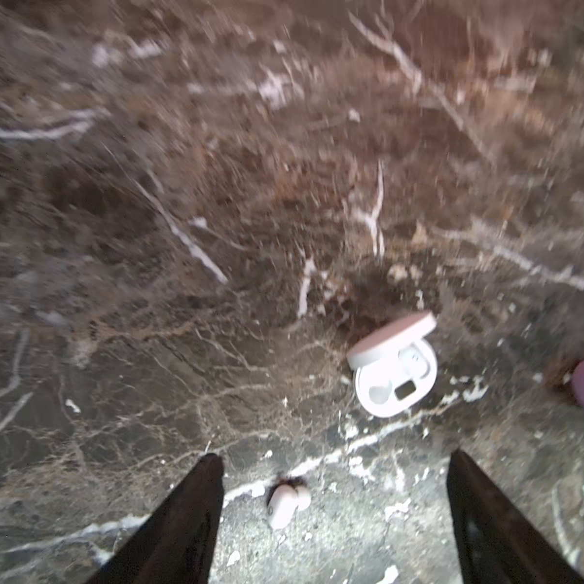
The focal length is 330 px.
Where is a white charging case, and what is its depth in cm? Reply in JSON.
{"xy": [391, 349], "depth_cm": 18.3}
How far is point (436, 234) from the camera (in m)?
0.260
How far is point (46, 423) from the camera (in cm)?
18.8
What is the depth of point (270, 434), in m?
0.212
